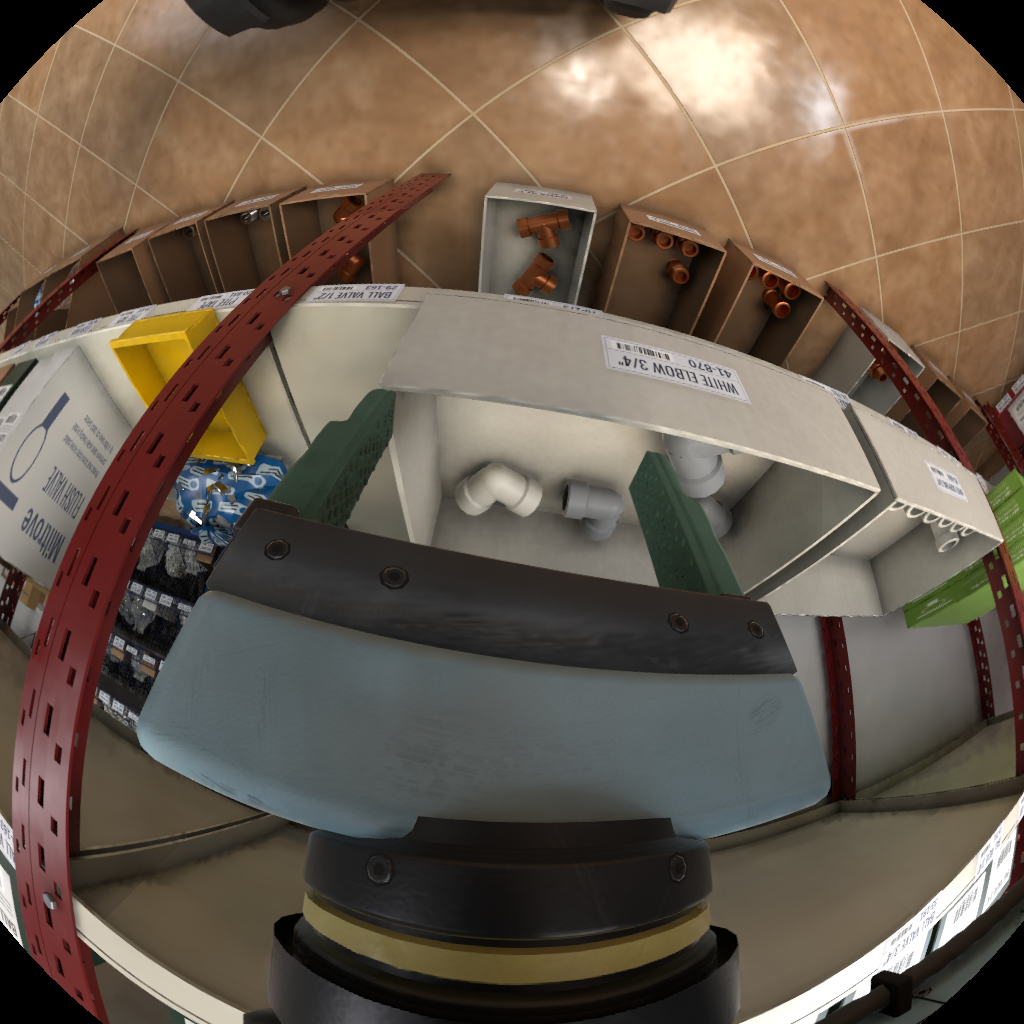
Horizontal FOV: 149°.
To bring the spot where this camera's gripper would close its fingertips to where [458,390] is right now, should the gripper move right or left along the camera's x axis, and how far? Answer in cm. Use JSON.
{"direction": "left", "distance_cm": 2.8}

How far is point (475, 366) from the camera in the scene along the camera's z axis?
0.610ft

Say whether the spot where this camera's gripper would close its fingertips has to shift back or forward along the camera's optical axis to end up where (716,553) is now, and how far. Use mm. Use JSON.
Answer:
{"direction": "back", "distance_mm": 43}

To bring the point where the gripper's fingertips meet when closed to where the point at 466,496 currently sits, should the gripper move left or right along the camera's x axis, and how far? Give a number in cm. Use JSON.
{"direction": "left", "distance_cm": 4.5}

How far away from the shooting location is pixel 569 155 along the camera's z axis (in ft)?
1.54

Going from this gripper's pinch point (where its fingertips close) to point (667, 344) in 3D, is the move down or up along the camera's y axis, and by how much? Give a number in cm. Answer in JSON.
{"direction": "up", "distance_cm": 7.9}

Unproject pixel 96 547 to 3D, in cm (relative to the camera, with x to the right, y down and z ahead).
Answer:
(-20.7, 1.8, 11.8)

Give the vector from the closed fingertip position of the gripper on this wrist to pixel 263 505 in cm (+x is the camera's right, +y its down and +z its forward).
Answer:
(-5.8, 2.6, -7.5)

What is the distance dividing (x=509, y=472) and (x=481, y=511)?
2.00 inches

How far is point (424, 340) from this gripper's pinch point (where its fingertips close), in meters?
0.09

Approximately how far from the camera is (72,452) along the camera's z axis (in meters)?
0.26

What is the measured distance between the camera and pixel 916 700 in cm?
46.8

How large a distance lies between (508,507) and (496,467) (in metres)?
0.04

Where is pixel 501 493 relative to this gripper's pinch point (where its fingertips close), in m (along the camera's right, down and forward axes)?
(-0.013, 0.011, 0.200)

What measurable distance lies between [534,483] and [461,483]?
69 mm

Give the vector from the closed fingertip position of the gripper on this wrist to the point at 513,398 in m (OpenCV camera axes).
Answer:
(-0.003, -0.025, 0.026)

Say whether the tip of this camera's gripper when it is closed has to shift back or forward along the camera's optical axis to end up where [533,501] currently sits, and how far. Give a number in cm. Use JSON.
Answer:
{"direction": "forward", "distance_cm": 21.0}

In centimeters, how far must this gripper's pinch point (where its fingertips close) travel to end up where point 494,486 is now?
19.6

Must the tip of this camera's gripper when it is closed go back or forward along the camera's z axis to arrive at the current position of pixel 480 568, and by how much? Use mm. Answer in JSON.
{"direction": "back", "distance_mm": 85}

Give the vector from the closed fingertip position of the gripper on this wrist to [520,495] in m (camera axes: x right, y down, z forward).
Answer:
(0.004, 0.013, 0.206)
